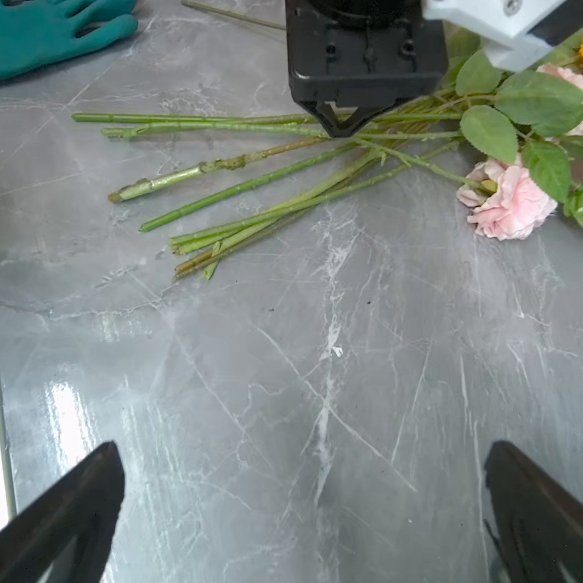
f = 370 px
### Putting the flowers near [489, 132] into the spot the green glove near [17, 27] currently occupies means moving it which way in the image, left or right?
Left.

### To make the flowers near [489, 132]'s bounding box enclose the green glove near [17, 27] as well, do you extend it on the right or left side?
Left.

